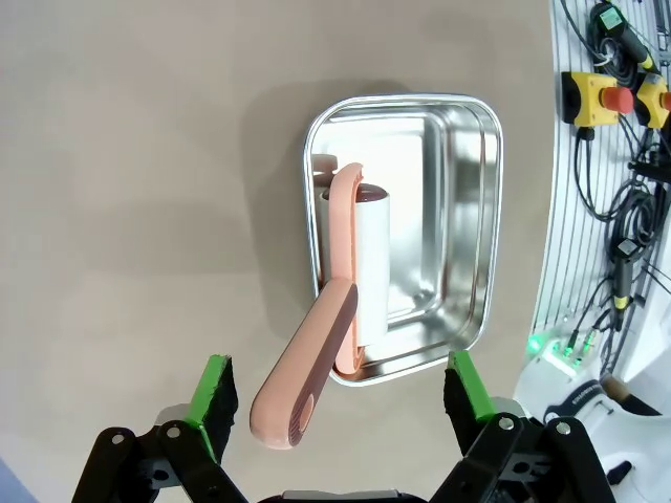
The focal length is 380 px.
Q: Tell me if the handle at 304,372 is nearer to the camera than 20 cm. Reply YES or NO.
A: YES
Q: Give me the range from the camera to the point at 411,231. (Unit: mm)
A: 285 mm
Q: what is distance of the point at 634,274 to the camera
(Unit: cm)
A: 67.1 cm
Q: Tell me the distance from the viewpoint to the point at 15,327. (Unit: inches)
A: 8.4 in
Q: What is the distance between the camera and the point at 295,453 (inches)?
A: 13.3 in
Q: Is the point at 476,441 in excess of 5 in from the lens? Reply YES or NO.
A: NO
